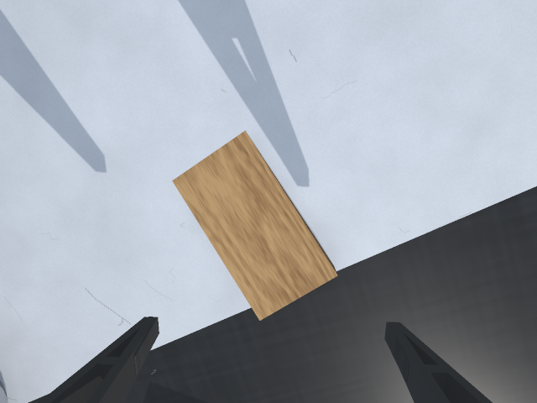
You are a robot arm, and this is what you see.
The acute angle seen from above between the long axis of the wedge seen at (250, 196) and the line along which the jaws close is 56°.
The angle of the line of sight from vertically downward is 11°.
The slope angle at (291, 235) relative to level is 9°.
